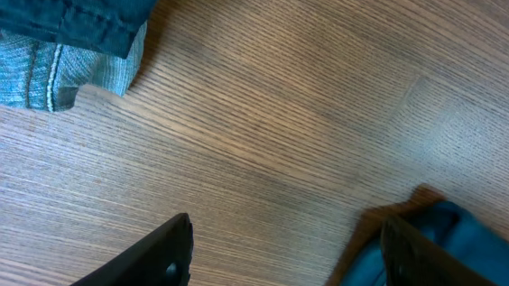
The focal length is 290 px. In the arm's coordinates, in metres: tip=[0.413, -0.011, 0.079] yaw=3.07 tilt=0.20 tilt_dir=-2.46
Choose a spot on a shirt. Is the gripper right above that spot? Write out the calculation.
Shirt: pixel (460, 241)
Spot straight below the gripper: (266, 132)
Error right in the picture ≈ 0.147 m
Error up in the picture ≈ -0.092 m
Picture right, in the arm's axes = (cos(yaw), sin(yaw)) = (cos(3.07), sin(3.07)) = (-0.997, 0.072)
Picture up, in the arm's axes = (-sin(yaw), cos(yaw)) = (-0.072, -0.997)
Move = error right × picture right + error up × picture up = 0.147 × (-0.997, 0.072) + (-0.092) × (-0.072, -0.997) = (-0.140, 0.102) m
New position = tip + move = (0.413, -0.011) + (-0.140, 0.102) = (0.273, 0.091) m
Length of the move = √((-0.140)² + 0.102²) = 0.173 m
Lined up (within 0.02 m)? 0.173 ≥ 0.02, so no
